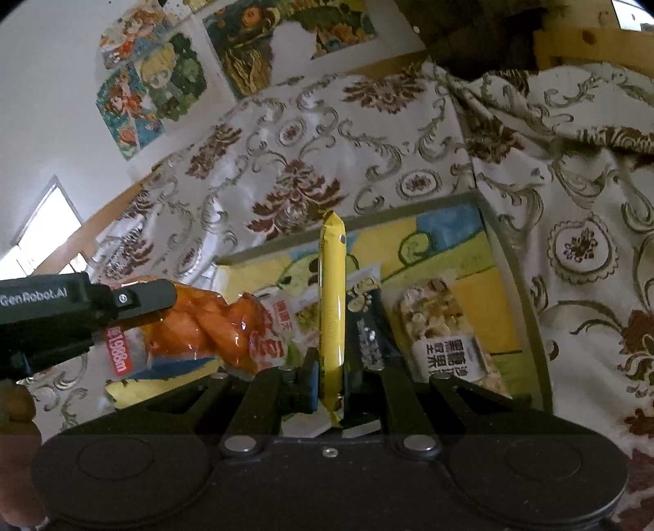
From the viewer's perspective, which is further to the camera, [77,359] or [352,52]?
[352,52]

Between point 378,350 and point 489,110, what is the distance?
441 mm

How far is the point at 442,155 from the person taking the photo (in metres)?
0.39

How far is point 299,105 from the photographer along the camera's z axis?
0.57 metres

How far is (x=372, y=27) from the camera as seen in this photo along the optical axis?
74.0 centimetres

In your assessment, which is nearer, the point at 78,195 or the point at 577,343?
the point at 577,343

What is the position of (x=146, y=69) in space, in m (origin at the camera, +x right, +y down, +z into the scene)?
(-0.695, -0.805, 0.788)

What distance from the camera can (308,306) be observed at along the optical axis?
0.950 ft

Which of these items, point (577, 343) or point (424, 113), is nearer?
point (577, 343)

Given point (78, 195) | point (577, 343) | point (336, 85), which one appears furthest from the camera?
point (78, 195)

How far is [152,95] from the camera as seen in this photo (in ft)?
2.81

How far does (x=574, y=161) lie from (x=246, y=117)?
640 millimetres

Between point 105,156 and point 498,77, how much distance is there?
56.14 inches

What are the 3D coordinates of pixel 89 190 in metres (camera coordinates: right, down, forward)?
(-1.149, -0.435, 1.074)

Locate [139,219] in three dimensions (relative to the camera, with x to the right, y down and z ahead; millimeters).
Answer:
(-496, -162, 672)

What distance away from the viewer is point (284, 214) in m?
0.48

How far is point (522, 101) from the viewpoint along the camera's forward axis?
0.32 metres

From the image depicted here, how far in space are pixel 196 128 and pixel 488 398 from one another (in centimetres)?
120.0

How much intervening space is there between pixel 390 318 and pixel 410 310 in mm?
30

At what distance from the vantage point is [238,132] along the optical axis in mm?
591

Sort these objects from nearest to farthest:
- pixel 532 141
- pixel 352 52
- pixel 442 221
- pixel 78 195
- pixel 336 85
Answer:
1. pixel 442 221
2. pixel 532 141
3. pixel 336 85
4. pixel 352 52
5. pixel 78 195

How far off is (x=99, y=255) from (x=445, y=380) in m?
0.74

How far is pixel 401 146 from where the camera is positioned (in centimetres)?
45.2
